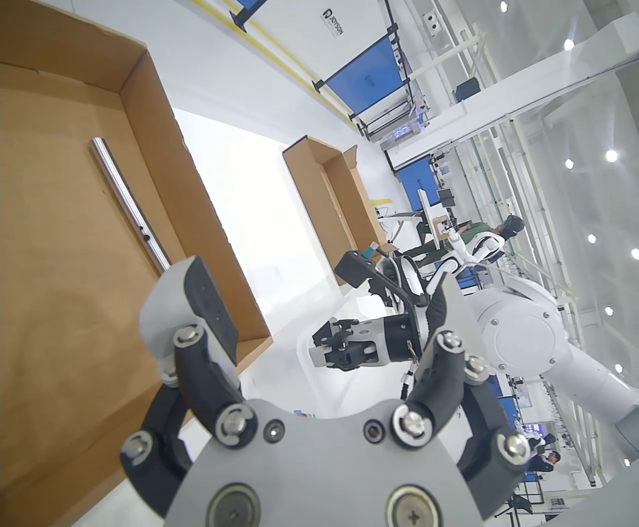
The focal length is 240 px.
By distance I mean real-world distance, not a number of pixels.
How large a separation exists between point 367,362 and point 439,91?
5.567 m

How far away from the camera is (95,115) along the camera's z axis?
217mm

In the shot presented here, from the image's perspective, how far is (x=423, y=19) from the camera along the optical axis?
358.1cm

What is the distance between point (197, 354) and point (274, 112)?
2.103 m

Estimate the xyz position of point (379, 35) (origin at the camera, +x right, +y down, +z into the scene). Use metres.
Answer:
(0.618, -2.316, 2.283)

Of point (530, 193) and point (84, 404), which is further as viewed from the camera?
point (530, 193)

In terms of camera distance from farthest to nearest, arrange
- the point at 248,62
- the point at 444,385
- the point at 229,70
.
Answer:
the point at 248,62
the point at 229,70
the point at 444,385

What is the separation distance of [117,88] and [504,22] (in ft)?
19.299

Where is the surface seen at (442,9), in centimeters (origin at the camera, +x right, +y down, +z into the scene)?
(207.2, -426.5, 359.0)

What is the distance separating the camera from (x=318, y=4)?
180.1cm

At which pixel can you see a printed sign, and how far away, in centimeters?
[333, 21], 199.5 centimeters

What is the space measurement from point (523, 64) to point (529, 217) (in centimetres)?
259.5

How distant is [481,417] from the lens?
70 millimetres

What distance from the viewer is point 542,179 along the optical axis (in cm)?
409.8

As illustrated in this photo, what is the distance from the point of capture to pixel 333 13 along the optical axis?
6.301 feet

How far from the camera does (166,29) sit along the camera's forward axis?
1.146 meters

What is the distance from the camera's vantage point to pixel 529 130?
401.2 centimetres

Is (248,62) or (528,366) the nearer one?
(528,366)
